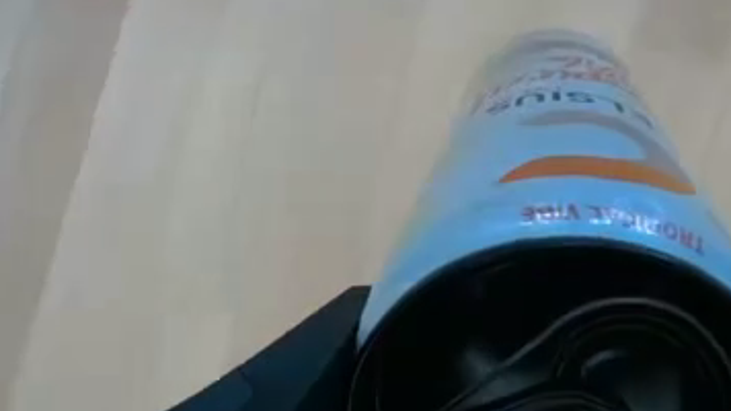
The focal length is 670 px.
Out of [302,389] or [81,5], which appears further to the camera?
[81,5]

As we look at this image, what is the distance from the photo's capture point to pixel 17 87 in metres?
0.34

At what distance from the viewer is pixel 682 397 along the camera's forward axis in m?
0.07

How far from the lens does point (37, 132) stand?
33.3cm

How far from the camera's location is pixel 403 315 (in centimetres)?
7.4

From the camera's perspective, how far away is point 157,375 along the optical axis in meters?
0.31

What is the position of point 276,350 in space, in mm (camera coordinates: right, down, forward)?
(-10, 17, 83)

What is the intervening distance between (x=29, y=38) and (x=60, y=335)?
14.1 cm

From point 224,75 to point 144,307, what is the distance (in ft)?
0.37

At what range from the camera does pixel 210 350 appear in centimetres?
30.8

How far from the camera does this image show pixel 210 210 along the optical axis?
1.030ft

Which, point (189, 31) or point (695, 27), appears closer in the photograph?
point (695, 27)

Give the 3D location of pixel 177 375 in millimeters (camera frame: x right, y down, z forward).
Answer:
(-82, 75, 310)

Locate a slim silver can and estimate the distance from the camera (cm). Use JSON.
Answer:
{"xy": [571, 192], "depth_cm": 7.5}

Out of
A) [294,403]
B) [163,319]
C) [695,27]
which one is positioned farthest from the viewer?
[163,319]

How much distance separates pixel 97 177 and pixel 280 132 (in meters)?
0.09

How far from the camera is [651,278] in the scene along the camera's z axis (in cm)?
6.7
